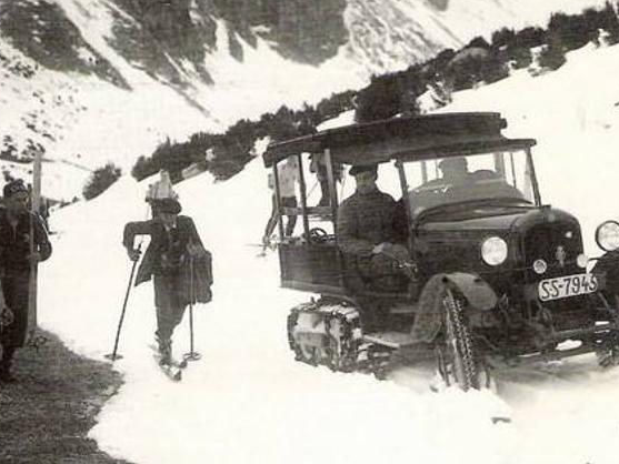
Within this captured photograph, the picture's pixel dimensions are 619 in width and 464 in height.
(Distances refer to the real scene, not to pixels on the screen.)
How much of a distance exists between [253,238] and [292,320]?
842cm

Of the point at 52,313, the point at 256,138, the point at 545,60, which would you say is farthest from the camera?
the point at 256,138

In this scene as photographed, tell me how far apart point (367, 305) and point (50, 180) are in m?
27.1

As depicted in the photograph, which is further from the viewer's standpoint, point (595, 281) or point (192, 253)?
point (192, 253)

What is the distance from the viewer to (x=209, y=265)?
9.41 meters

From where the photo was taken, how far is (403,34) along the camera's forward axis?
2889 inches

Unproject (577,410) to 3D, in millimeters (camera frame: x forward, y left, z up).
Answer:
(5931, -1793, -1194)

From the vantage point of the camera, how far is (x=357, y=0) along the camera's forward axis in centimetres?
7301

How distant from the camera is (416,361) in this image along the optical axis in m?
8.27

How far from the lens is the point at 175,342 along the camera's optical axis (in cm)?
1105

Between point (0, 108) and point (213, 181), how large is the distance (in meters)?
12.0

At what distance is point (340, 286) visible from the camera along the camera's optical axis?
26.3 ft

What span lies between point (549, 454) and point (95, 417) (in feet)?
12.1

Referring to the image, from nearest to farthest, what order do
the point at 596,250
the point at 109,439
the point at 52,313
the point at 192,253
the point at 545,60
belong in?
the point at 109,439
the point at 192,253
the point at 596,250
the point at 52,313
the point at 545,60

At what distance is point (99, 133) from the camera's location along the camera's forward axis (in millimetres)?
39913

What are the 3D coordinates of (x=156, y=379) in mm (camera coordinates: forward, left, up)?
(8649, 1483, -1425)

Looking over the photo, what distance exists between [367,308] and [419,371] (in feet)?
2.74

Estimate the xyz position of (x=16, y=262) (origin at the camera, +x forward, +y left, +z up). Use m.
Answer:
(9.00, 2.95, -0.31)

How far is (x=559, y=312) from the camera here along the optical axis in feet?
22.9

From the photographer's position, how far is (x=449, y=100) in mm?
18804

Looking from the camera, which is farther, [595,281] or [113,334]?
[113,334]

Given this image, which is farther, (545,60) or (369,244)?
(545,60)

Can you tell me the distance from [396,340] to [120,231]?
14.8m
